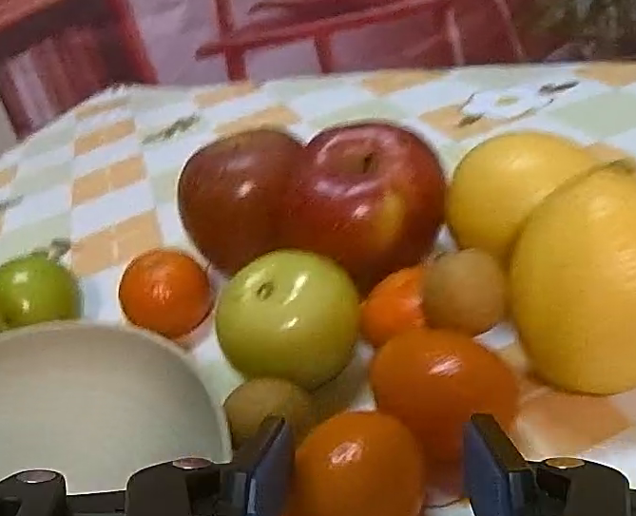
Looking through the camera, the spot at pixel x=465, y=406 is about 7in away.
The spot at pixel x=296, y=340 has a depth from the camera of 8in.
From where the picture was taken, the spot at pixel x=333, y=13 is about 36in away.
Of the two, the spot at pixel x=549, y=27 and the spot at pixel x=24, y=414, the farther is the spot at pixel x=549, y=27.
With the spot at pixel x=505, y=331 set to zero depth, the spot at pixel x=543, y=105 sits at 6in.
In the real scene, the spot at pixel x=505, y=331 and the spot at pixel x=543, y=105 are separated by 8in, point to point.
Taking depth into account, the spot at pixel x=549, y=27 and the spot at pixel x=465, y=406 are 38in apart.
